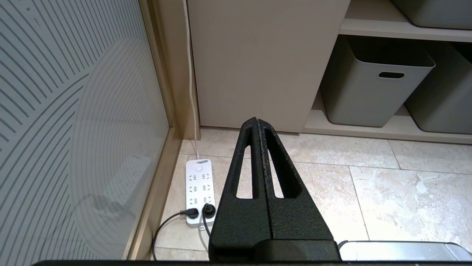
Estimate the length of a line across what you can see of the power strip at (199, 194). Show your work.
Physical size: about 22.1 cm
Opposite edges: (199, 159), (200, 225)
Size in pixels = sqrt((200 - 199)^2 + (225 - 159)^2) = 66 px
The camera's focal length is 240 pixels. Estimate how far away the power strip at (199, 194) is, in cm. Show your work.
Distance from the camera = focal length * physical size / size in pixels = 240 * 22.1 / 66 = 80.4 cm
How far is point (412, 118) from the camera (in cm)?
101.0
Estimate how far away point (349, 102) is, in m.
0.87
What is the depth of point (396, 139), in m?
0.97
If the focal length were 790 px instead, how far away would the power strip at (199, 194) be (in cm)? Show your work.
Distance from the camera = focal length * physical size / size in pixels = 790 * 22.1 / 66 = 264.5 cm
